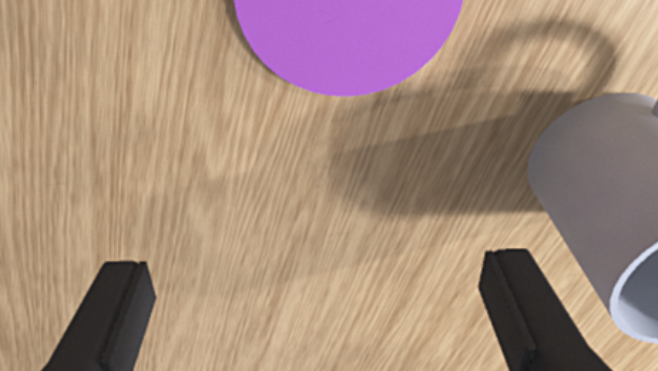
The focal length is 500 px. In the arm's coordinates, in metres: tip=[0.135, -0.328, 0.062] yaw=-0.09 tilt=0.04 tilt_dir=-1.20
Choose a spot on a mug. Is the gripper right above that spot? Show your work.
Mug: at (620, 203)
Spot straight below the gripper: (306, 52)
Gap right in the image ≈ 0.128 m
Gap up in the image ≈ -0.046 m
Image right, in the arm's axes = (cos(yaw), sin(yaw)) = (cos(-0.09), sin(-0.09)) = (0.996, -0.090)
Image up, in the arm's axes = (-sin(yaw), cos(yaw)) = (0.090, 0.996)
Move = gap right · image right + gap up · image up = 0.128 · (0.996, -0.090) + (-0.046) · (0.090, 0.996) = (0.123, -0.057) m
New position = tip + move = (0.135, -0.328) + (0.123, -0.057) = (0.258, -0.385) m
Distance to move = √(0.123² + (-0.057)²) = 0.136 m
Lined up (within 0.02 m)? 0.136 ≥ 0.02, so no
